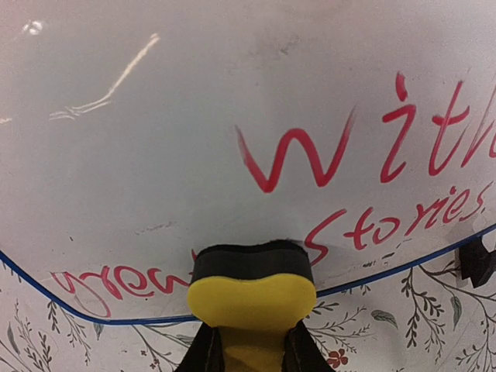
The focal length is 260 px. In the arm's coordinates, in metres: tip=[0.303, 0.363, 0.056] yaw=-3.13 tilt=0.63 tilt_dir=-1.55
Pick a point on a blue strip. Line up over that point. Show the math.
Blue strip: at (353, 283)
Spot straight below the gripper: (252, 320)
Gap right in the picture ≈ 0.050 m
Gap up in the picture ≈ 0.007 m
Picture right, in the arm's axes = (cos(yaw), sin(yaw)) = (cos(-3.13), sin(-3.13)) = (-1.000, -0.012)
Picture up, in the arm's axes = (-sin(yaw), cos(yaw)) = (0.012, -1.000)
Move = gap right * picture right + gap up * picture up = 0.050 * (-1.000, -0.012) + 0.007 * (0.012, -1.000) = (-0.050, -0.008) m
New position = tip + move = (0.303, 0.363) + (-0.050, -0.008) = (0.253, 0.355) m
Length of the move = sqrt((-0.050)^2 + (-0.008)^2) = 0.051 m
Lined up to begin with (within 0.02 m)? 0.051 >= 0.02, so no
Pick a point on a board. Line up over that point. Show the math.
Board: at (171, 129)
Spot straight below the gripper: (252, 320)
Gap right in the picture ≈ -0.015 m
Gap up in the picture ≈ 0.056 m
Picture right, in the arm's axes = (cos(yaw), sin(yaw)) = (cos(-3.13), sin(-3.13)) = (-1.000, -0.012)
Picture up, in the arm's axes = (-sin(yaw), cos(yaw)) = (0.012, -1.000)
Move = gap right * picture right + gap up * picture up = -0.015 * (-1.000, -0.012) + 0.056 * (0.012, -1.000) = (0.016, -0.056) m
New position = tip + move = (0.303, 0.363) + (0.016, -0.056) = (0.319, 0.307) m
Length of the move = sqrt(0.016^2 + (-0.056)^2) = 0.058 m
Lined up to begin with (within 0.02 m)? 0.058 >= 0.02, so no
